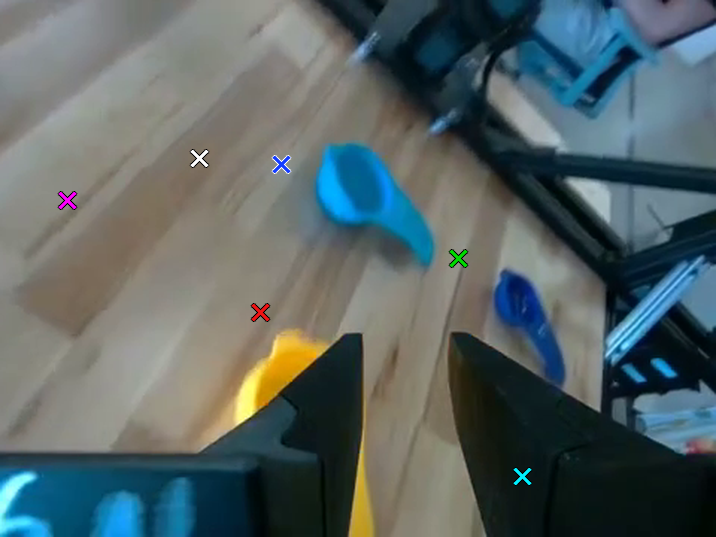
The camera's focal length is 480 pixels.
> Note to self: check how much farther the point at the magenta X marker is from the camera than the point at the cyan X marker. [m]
0.20 metres
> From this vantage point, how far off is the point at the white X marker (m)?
0.33 metres
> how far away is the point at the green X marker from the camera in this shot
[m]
0.46 metres
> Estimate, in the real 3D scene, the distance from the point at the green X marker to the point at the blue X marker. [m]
0.19 metres
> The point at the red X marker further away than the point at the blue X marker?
No
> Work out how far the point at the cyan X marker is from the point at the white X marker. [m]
0.31 metres
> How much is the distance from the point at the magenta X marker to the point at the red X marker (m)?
0.13 metres
